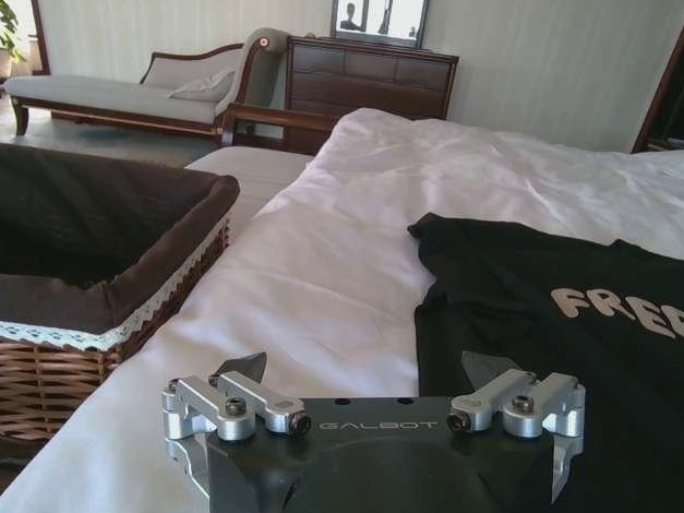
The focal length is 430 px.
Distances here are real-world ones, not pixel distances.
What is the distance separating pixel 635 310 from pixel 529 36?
3.18m

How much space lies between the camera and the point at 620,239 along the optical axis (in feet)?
2.03

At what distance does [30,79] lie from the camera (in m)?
2.77

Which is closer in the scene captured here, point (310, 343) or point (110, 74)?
point (310, 343)

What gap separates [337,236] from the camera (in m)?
0.48

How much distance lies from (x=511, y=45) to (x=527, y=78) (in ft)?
0.85

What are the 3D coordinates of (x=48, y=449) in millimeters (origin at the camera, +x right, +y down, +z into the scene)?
(-144, 94, 208)

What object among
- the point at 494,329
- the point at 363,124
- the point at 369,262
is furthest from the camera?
the point at 363,124

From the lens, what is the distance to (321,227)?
1.602 feet

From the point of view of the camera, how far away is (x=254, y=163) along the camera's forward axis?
1407 millimetres

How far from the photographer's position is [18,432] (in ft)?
1.13

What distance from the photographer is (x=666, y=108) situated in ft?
9.74

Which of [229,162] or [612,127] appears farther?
[612,127]

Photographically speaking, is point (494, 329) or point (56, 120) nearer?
point (494, 329)

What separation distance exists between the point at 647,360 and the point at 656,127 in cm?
346.3

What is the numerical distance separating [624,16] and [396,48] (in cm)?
157.8

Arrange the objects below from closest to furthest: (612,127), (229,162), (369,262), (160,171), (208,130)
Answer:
(369,262) → (160,171) → (229,162) → (208,130) → (612,127)

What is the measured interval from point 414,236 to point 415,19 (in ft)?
9.75

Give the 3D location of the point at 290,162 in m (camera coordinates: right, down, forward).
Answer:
(-0.176, -0.324, 1.482)

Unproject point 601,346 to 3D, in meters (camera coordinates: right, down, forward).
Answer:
(0.215, 0.074, 0.352)

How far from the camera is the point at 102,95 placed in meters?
2.74

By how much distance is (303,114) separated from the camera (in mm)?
1627

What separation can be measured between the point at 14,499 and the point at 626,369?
1.265ft
